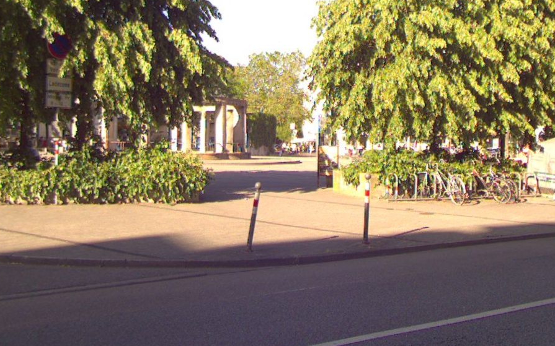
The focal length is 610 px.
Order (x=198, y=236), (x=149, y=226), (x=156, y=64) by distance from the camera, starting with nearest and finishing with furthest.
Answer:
1. (x=198, y=236)
2. (x=149, y=226)
3. (x=156, y=64)

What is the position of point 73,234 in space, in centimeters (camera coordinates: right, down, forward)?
(-312, 90, 945)

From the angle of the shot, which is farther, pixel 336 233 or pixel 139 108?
pixel 139 108

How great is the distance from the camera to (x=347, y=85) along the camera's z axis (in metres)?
16.2

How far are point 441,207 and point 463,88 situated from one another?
12.0 feet

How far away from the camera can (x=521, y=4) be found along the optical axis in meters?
17.4

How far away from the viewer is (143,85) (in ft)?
45.6

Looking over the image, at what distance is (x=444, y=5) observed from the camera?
16576mm

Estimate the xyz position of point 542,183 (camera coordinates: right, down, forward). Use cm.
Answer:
(758, 29, 1747)

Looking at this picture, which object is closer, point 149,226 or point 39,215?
point 149,226

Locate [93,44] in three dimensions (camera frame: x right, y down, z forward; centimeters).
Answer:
(-373, -252, 1232)

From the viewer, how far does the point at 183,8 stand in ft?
47.6

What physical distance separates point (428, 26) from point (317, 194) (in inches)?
204

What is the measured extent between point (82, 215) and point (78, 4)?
4.16m

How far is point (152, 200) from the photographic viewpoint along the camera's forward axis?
540 inches

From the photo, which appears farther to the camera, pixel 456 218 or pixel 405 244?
pixel 456 218

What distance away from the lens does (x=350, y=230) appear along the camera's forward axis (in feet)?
34.4

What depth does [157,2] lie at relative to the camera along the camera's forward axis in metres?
14.3

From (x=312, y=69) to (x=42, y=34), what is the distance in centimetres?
776

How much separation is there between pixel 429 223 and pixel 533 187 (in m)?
8.13

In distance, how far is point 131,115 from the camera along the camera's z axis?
561 inches

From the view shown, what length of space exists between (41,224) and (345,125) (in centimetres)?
870

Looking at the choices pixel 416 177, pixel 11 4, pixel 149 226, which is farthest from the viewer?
pixel 416 177
